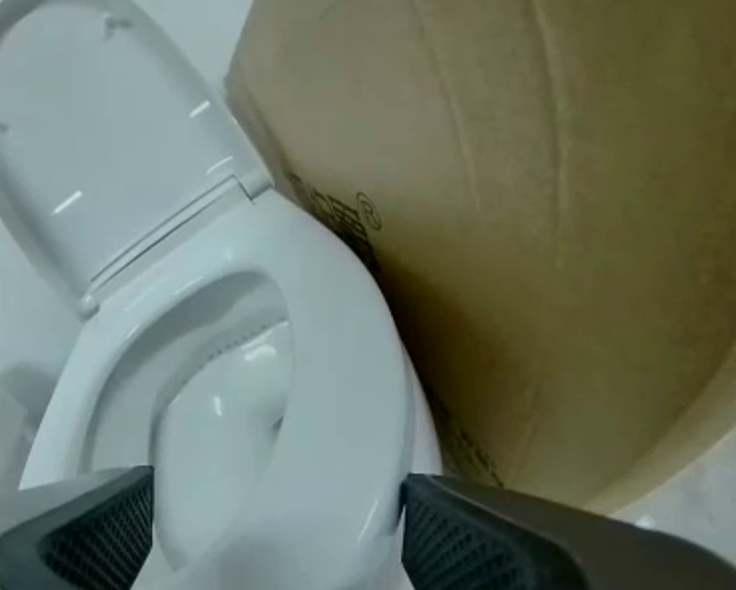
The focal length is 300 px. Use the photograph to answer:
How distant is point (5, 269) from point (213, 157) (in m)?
0.737

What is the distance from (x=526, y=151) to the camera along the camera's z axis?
9.3cm

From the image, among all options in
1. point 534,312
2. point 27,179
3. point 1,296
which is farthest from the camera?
point 1,296

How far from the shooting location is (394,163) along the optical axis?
170 mm

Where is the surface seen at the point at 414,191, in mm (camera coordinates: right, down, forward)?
(26, -56, 169)

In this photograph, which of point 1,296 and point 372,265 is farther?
point 1,296

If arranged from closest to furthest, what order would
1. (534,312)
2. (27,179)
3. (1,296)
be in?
(534,312) → (27,179) → (1,296)

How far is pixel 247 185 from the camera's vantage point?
16.09 inches

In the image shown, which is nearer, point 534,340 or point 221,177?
point 534,340

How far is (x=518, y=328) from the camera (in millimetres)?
145

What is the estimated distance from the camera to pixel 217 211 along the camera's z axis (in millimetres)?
397

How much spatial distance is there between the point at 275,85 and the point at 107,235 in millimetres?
347

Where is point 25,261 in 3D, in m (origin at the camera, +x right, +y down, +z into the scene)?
(-0.878, -0.124, 0.472)

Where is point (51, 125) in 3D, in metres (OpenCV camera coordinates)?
(-0.443, -0.283, 0.266)

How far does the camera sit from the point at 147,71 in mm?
316

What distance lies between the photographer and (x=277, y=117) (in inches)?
12.58

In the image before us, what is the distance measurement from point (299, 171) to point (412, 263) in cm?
23.6

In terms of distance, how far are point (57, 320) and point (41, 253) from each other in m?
0.509

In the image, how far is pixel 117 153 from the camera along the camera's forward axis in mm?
332

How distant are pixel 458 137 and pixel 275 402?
420 millimetres

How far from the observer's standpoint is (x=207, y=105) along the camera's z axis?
35.9 centimetres

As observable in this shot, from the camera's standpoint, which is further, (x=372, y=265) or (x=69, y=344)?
(x=69, y=344)

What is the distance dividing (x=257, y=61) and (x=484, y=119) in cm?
28.1
